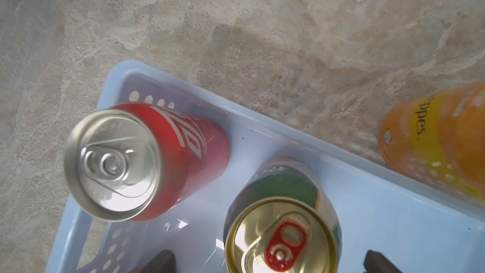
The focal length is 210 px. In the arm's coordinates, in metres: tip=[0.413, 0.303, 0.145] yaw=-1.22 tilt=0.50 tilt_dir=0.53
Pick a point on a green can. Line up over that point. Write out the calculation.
Green can: at (281, 226)
Spot straight below the gripper: (271, 252)
Error right in the image ≈ 0.004 m
Error up in the image ≈ 0.012 m
Image right, in the arm's axes = (cos(yaw), sin(yaw)) = (cos(-1.22), sin(-1.22)) = (0.344, -0.939)
Image up, in the arm's axes = (-sin(yaw), cos(yaw)) = (0.939, 0.344)
Move = error right · image right + error up · image up = 0.004 · (0.344, -0.939) + 0.012 · (0.939, 0.344) = (0.013, 0.000) m
Goal = tip + move = (0.413, 0.303) + (0.013, 0.000) = (0.426, 0.303) m
Length of the move = √(0.013² + 0.000²) = 0.013 m
Lined up already (within 0.02 m)? 0.013 < 0.02, so yes
